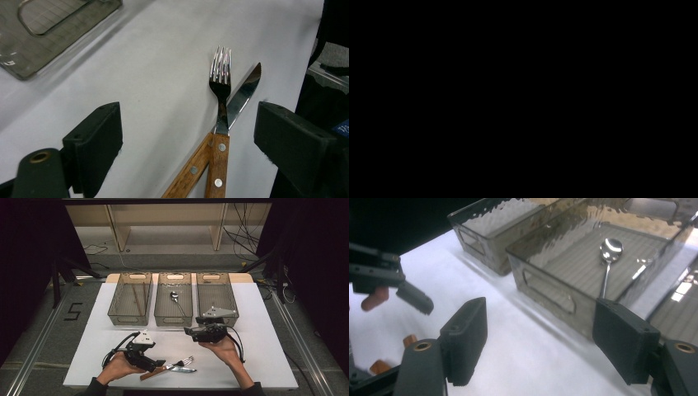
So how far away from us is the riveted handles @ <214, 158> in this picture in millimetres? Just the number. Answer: 141
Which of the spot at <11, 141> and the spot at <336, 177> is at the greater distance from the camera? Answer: spot at <11, 141>
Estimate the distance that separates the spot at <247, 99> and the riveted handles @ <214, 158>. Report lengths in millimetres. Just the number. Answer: 80
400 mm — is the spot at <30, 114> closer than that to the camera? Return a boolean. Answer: True
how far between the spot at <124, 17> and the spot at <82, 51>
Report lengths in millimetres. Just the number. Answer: 69
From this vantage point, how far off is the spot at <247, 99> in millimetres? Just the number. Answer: 188
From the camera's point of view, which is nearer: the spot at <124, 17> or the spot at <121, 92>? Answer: spot at <121, 92>
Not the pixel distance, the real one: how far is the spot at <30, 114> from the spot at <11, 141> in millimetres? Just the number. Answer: 25
